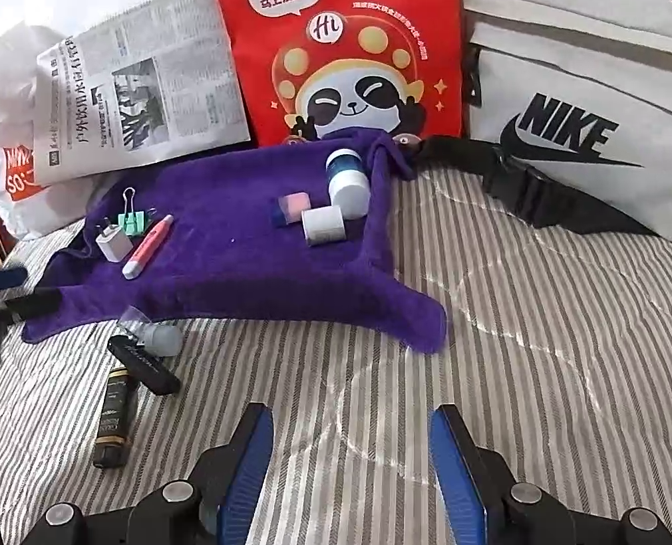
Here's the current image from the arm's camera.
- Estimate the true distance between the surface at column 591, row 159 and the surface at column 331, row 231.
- 0.232 m
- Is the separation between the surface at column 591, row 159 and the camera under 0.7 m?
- yes
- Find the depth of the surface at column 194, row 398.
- 0.249 m
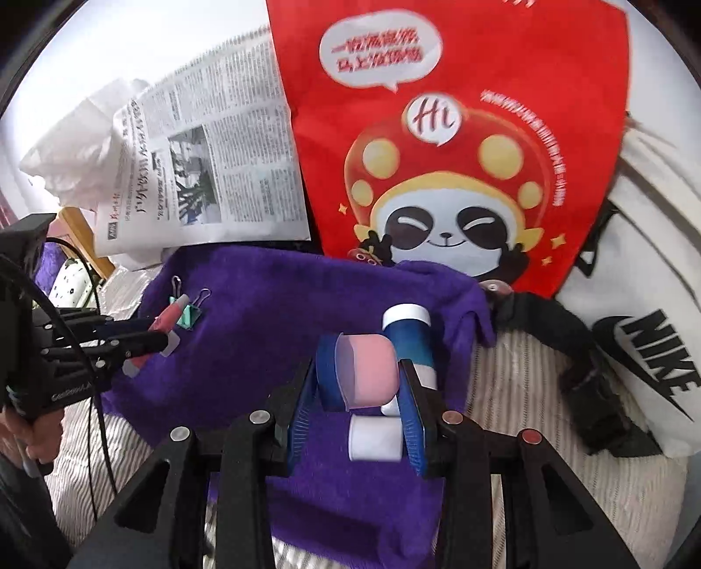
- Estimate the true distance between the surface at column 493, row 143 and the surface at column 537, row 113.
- 0.037 m
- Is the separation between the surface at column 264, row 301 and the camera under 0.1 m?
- no
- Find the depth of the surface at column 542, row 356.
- 0.187 m
